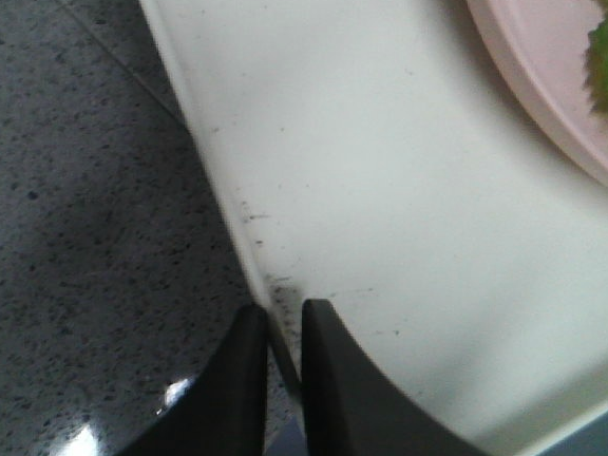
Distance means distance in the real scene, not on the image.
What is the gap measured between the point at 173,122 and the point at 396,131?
0.099m

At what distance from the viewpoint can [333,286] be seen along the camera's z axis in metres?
0.146

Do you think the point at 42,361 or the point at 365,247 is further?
the point at 42,361

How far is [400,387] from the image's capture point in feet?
0.492

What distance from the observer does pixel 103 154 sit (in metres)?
0.201

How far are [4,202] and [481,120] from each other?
0.555ft

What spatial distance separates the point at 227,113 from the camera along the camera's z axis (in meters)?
0.140

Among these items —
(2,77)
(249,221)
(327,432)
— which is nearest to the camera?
(327,432)

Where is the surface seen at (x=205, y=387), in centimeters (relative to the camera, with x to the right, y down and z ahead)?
(-1.5, 2.5, 8.1)

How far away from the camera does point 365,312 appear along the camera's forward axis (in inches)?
5.84

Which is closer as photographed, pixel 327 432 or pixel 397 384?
pixel 327 432

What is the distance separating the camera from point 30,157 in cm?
19.3

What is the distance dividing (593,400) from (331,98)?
0.121 meters

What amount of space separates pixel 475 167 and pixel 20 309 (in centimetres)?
16.7

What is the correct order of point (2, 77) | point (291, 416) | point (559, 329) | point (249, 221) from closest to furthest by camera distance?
point (249, 221) < point (559, 329) < point (2, 77) < point (291, 416)

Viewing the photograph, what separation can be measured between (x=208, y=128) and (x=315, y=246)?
43mm

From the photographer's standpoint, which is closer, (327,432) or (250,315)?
(327,432)

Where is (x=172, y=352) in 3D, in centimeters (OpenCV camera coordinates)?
(-5.2, 4.9, 20.8)

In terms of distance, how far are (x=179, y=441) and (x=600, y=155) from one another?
139 millimetres

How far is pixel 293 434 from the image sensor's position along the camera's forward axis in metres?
0.221

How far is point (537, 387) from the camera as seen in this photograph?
16.2cm

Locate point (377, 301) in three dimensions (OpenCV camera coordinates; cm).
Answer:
(2.1, 2.1, 14.9)

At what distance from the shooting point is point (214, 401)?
77 mm
